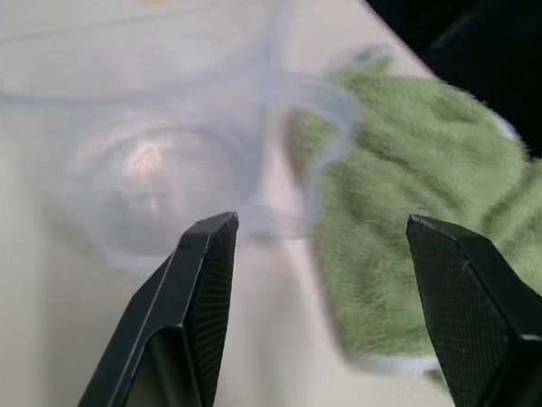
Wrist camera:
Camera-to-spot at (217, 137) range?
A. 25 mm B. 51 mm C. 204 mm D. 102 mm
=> C.
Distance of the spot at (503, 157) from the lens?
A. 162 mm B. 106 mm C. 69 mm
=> A.
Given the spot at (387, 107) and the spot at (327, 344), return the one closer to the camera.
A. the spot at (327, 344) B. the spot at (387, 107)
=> A.
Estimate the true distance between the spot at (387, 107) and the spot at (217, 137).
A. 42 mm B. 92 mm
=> B.
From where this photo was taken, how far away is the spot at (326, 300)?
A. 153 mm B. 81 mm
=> A.
